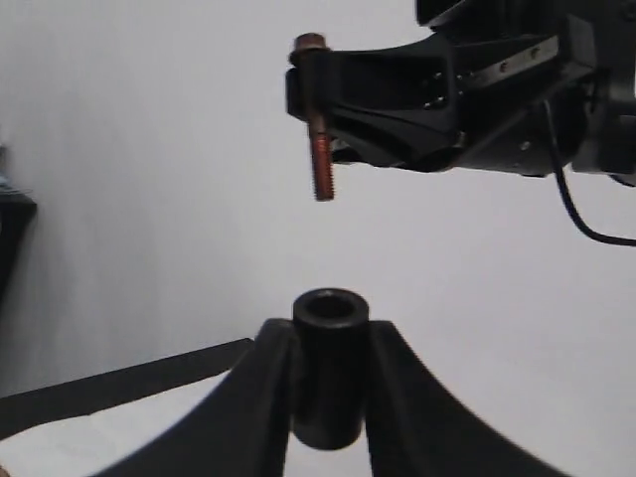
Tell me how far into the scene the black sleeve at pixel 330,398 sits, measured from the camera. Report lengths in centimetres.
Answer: Approximately 10.6 cm.
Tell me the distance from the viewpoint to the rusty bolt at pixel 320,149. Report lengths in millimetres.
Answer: Approximately 201 mm.
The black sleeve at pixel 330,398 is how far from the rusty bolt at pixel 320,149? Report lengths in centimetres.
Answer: approx 11.6 cm
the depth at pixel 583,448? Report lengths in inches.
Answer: I'd say 25.7 in.
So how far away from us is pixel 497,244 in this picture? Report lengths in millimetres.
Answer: It's about 697 mm away.
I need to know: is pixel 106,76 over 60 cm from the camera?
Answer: yes
